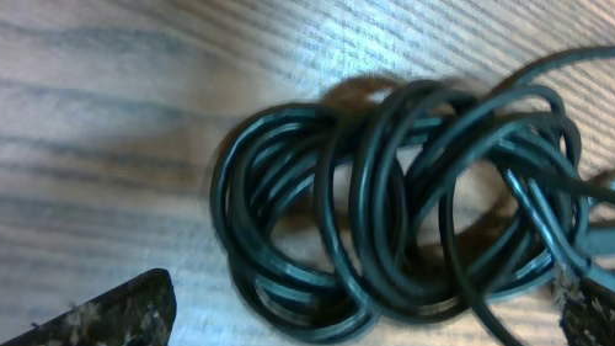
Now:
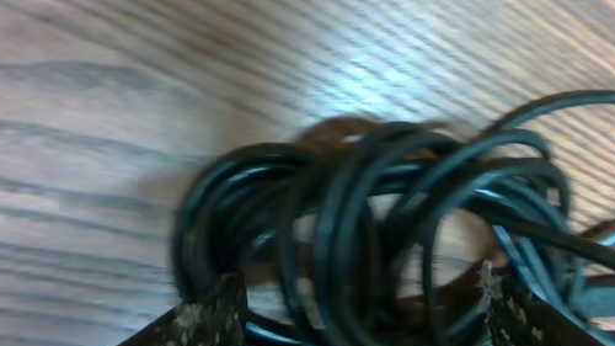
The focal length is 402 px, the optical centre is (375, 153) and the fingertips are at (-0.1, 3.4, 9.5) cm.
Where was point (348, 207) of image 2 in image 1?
[384, 159]
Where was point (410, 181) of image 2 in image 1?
[433, 135]
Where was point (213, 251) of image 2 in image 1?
[249, 206]
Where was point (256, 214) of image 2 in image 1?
[288, 170]
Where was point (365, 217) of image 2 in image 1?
[395, 169]
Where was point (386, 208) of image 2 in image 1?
[410, 161]
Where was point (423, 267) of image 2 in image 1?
[441, 216]
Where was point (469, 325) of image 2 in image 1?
[484, 267]
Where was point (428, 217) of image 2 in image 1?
[453, 168]
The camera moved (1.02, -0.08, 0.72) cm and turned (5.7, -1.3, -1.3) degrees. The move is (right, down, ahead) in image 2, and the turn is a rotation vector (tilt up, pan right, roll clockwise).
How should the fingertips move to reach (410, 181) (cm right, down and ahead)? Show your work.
In image 1: (433, 135)
Lens distortion: small
Corrected for the turn = (433, 135) rotated by (-5.7, 1.3, 1.3) degrees = (442, 176)
Parallax in x = 442 - 410 = 32 px
Pixels from centre = 442 - 375 = 67 px
Depth = (focal length * move right - pixels from centre * move ahead) / parallax = (402 * 1.02 - 67 * 0.72) / 32 = (410.04 - 48.24) / 32 = 361.8 / 32 = 11.3 cm
Right of the camera = (x - centre x) * depth / focal length = (410 - 375) * 11.3 / 402 = 1.0 cm
Down from the camera = (y - centre y) * depth / focal length = (181 - 153) * 11.3 / 402 = 0.8 cm
From the fingertips = (right, down, depth) - fingertips = (1.0, 0.8, 11.3) - (-0.1, 3.4, 9.5) = (1.1, -2.6, 1.8) cm
Is that point where the fingertips would close? no
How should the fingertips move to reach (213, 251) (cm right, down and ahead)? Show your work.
In image 1: (249, 206)
Lens distortion: small
Corrected for the turn = (249, 206) rotated by (-5.7, 1.3, 1.3) degrees = (255, 244)
Parallax in x = 255 - 213 = 42 px
Pixels from centre = 255 - 375 = -120 px
Depth = (focal length * move right - pixels from centre * move ahead) / parallax = (402 * 1.02 - (-120) * 0.72) / 42 = (410.04 - (-86.4)) / 42 = 496.44 / 42 = 11.8 cm
Right of the camera = (x - centre x) * depth / focal length = (213 - 375) * 11.8 / 402 = -4.8 cm
Down from the camera = (y - centre y) * depth / focal length = (251 - 153) * 11.8 / 402 = 2.9 cm
From the fingertips = (right, down, depth) - fingertips = (-4.8, 2.9, 11.8) - (-0.1, 3.4, 9.5) = (-4.7, -0.5, 2.3) cm
Is that point where the fingertips would close? no
